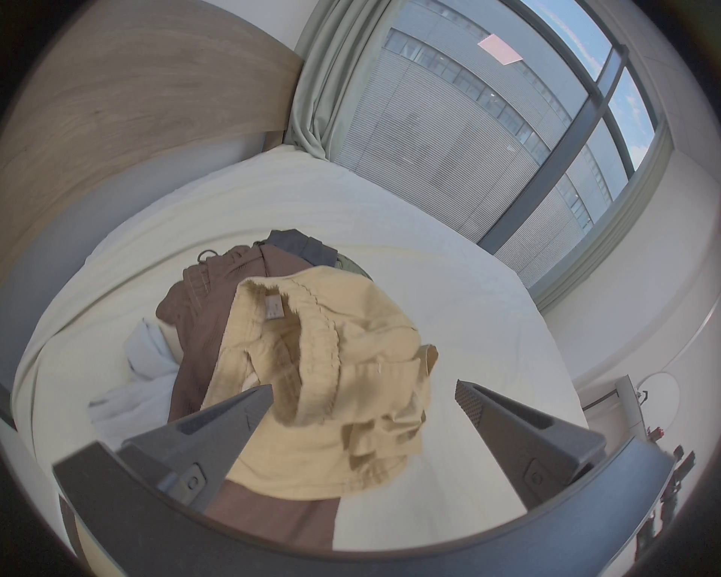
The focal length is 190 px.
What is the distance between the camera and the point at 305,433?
185mm

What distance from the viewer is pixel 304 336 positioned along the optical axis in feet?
0.45

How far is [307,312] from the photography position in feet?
0.49

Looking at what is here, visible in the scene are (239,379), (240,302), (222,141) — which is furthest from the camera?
(222,141)

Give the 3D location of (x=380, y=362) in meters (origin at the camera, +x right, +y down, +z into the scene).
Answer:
(0.016, 0.056, 0.143)

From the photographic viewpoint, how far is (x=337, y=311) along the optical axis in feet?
0.58

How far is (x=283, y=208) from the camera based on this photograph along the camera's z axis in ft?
1.54

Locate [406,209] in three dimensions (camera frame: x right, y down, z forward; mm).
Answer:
(245, -414, 960)

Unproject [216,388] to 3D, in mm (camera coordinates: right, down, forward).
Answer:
(-138, 96, 148)

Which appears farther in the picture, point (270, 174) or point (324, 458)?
point (270, 174)

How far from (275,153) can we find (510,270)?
1742mm

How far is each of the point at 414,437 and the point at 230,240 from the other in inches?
17.50

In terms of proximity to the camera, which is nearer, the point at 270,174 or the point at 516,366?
the point at 516,366

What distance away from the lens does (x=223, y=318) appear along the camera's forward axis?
7.64 inches

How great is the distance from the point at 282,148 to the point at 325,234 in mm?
680

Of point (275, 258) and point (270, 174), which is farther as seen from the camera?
point (270, 174)

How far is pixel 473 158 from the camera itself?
0.99m

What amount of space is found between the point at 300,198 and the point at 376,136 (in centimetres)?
79.0

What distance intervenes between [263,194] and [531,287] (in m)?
2.13

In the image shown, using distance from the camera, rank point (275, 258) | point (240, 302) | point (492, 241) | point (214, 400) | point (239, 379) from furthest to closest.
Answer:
point (492, 241), point (275, 258), point (240, 302), point (239, 379), point (214, 400)

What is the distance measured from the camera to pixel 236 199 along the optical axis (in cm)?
41.1

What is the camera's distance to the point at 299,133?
782mm

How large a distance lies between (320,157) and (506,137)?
1166mm
